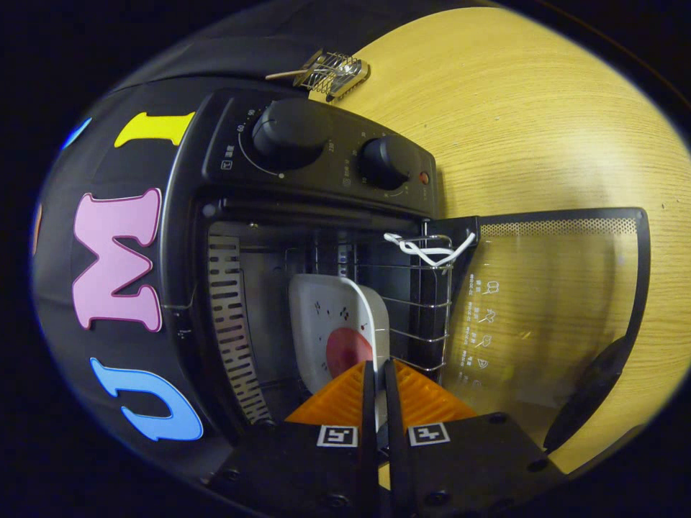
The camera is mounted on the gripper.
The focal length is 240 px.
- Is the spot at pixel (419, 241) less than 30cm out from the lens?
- yes
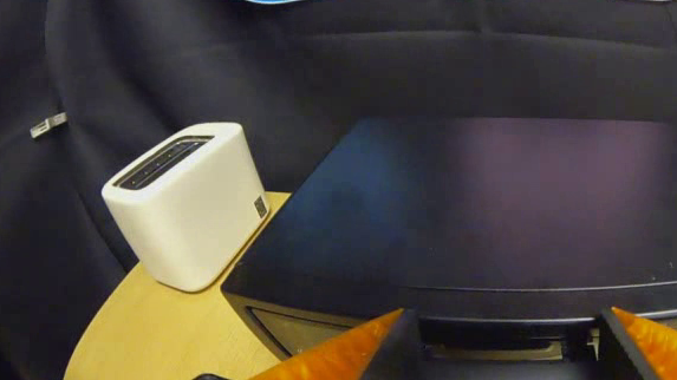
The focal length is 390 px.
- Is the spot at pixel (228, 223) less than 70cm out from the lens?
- yes
